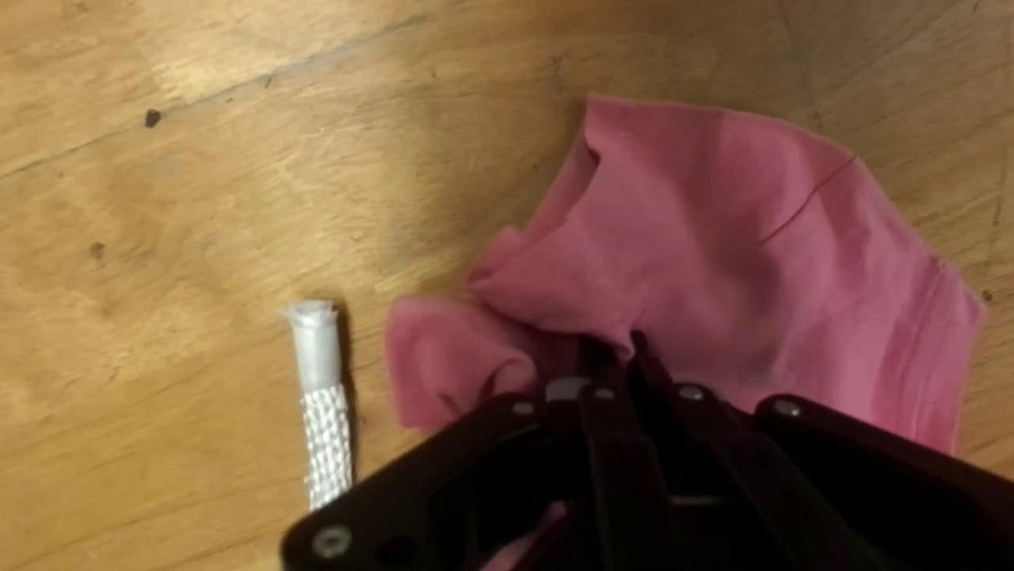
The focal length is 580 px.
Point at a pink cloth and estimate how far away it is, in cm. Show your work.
Pixel: (716, 236)
Edge pixels: (478, 260), (962, 282)
Size in the image = √((962 − 478)² + (282 − 260)²) = 484 px
Physical size ≈ 17.1 cm
Distance from the camera = focal length × physical size ÷ size in the image = 580 × 17.1 ÷ 484 = 20.5 cm
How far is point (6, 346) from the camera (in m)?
0.196
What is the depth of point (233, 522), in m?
0.206
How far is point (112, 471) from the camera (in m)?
0.202
